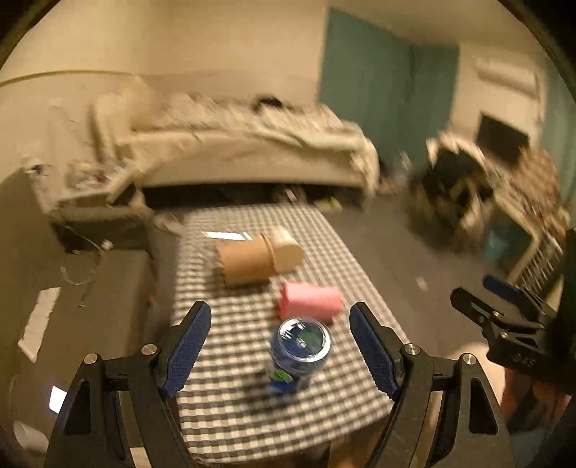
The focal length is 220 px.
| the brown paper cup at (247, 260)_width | 9 centimetres. |
